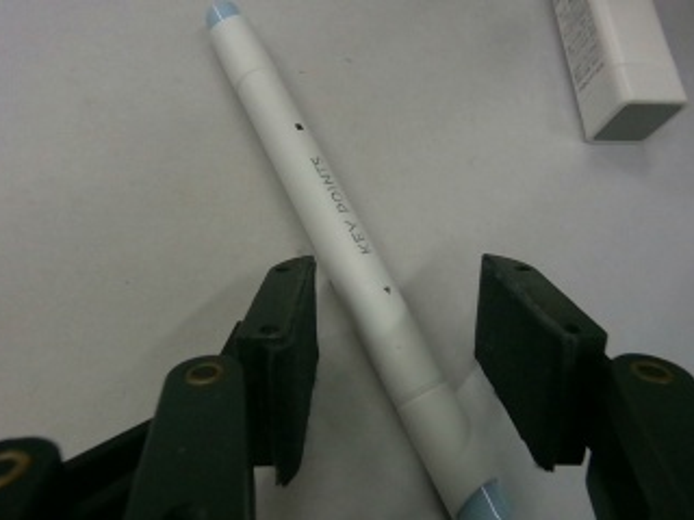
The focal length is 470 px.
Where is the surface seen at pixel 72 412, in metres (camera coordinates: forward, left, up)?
(0.103, 0.059, -0.033)

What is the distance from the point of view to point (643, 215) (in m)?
0.13

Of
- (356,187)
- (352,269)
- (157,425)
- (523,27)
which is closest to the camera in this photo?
(157,425)

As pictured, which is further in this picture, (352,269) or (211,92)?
(211,92)

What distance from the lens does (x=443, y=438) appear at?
0.314 ft

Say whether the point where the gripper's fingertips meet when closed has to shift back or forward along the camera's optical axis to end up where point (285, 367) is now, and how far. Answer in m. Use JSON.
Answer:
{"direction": "back", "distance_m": 0.045}

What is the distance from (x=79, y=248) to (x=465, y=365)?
98 mm

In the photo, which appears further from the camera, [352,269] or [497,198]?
[497,198]

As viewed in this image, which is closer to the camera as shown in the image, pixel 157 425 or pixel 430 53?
pixel 157 425

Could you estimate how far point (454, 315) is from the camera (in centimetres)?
11.6

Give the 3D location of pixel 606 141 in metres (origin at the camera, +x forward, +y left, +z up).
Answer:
(0.139, -0.078, 0.036)

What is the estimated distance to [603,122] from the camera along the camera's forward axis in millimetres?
129

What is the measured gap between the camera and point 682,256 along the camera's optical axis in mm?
126

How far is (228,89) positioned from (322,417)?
3.73 inches

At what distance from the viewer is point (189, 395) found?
61 mm

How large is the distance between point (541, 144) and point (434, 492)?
100 millimetres

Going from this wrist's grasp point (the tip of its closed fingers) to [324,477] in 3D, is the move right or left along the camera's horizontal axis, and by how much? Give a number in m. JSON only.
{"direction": "left", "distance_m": 0.018}

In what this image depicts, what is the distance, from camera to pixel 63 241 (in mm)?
117

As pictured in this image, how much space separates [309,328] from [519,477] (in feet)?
0.20

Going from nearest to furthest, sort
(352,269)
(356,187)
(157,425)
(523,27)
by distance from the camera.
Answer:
(157,425), (352,269), (356,187), (523,27)

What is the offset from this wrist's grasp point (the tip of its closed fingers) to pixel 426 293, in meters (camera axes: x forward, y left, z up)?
(0.005, -0.007, -0.001)

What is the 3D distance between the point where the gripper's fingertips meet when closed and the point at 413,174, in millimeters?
36

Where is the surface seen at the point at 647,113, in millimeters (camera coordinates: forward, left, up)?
(125, -82, 40)

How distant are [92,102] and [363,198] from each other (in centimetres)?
8.1

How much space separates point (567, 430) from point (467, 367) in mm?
42

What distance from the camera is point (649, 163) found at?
137mm

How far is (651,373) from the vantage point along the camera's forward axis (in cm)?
6.5
